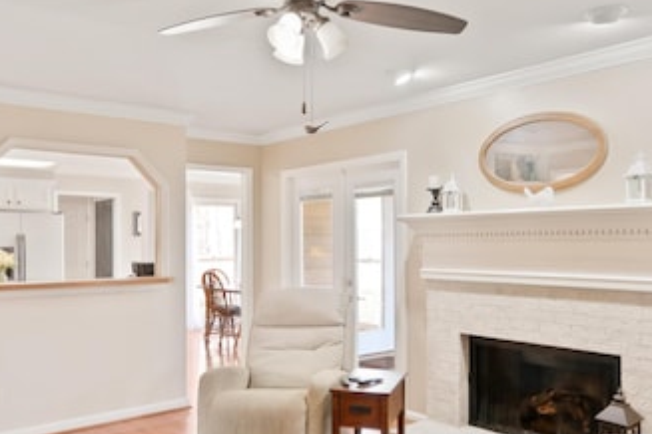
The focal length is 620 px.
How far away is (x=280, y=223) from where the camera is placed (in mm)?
5915

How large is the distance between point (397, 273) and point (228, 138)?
2.22 m

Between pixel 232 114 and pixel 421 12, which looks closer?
pixel 421 12

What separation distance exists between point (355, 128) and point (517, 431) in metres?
2.65

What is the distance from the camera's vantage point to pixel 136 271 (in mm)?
5206

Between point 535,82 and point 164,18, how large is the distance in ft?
7.23

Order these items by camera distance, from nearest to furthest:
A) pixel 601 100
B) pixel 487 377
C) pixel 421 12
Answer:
pixel 421 12, pixel 601 100, pixel 487 377

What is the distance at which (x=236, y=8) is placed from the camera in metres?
2.88

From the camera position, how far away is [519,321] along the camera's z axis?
381cm

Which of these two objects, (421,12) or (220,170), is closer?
(421,12)

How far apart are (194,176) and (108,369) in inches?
168

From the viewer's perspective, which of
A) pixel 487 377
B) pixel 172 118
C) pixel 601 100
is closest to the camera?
pixel 601 100

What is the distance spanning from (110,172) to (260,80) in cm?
416

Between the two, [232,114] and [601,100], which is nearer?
[601,100]

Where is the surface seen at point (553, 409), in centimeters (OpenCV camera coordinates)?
(146, 124, 381)

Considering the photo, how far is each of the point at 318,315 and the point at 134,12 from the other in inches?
79.2

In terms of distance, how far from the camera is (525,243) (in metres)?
3.77

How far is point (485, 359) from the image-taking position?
4.16 metres

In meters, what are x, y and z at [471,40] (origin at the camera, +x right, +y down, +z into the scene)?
(0.78, -0.93, 3.29)

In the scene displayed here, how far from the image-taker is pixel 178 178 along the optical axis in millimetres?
5150

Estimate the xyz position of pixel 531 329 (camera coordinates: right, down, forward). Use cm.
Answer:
(129, 71, 375)

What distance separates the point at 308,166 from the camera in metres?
5.59

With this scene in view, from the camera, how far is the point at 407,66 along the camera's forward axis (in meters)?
3.77
